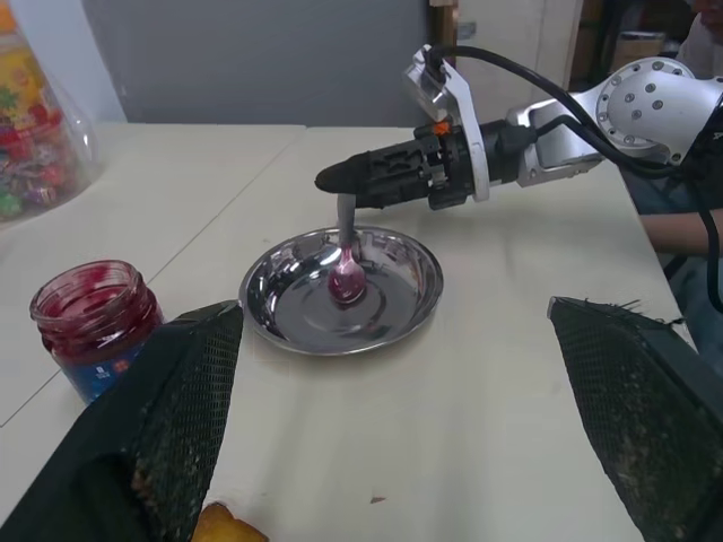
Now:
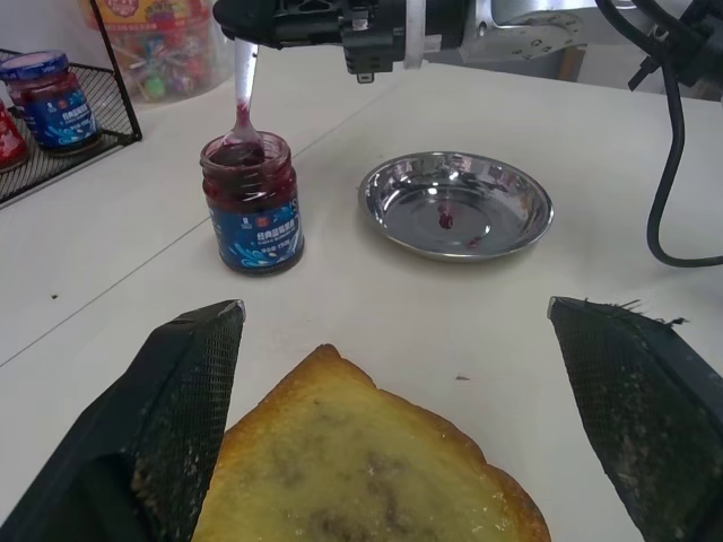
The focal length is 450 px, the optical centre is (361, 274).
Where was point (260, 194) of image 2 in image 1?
[117, 335]
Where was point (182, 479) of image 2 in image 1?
on the gripper
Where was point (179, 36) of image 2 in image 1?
[26, 148]
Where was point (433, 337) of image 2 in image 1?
[341, 452]
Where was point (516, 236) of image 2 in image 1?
[414, 309]
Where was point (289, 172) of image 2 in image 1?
[146, 299]
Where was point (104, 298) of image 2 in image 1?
out of view
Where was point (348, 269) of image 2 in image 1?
[240, 386]
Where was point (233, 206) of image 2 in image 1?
[82, 357]
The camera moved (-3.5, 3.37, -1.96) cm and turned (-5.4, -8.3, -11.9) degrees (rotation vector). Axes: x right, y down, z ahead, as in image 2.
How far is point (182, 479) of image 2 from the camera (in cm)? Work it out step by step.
Same point in image 1: it moves with the camera, so can't triangulate
Depth by eye ≈ 6.8 cm
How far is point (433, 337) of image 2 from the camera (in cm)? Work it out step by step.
Same point in image 1: (341, 452)
Lens distortion: small
Corrected for the turn = (341, 452) rotated by (5.4, 8.3, 11.9) degrees = (375, 404)
Shift in y = 404 - 337 = 67 px
Pixels from centre = 404 - 274 = 130 px
Depth = (focal length × move down - pixels from centre × move ahead) / shift = (450 × 3.37 - 130 × (-1.96)) / 67 = (1516.5 - (-254.8)) / 67 = 1771.3 / 67 = 26.4 cm
